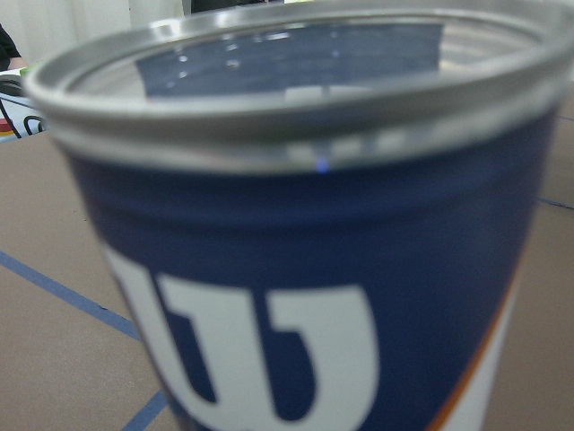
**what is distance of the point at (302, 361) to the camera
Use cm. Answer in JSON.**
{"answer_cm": 14.3}

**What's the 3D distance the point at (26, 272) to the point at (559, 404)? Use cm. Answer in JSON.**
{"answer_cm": 38.4}

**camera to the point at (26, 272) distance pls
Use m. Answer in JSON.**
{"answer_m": 0.321}

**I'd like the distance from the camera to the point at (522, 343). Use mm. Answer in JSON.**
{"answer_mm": 298}

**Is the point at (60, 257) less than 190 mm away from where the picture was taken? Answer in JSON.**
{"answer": false}

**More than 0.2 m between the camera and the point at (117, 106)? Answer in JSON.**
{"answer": false}

